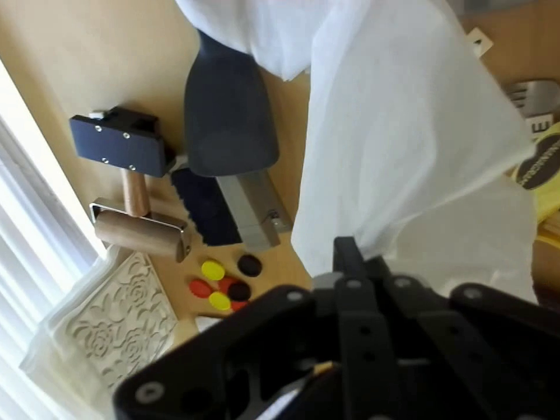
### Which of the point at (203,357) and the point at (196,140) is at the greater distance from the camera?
The point at (196,140)

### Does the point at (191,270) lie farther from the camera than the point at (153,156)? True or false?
True

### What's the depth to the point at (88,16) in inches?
16.2 inches

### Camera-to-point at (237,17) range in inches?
14.2 inches

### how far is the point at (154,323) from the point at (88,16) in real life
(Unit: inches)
15.8 inches

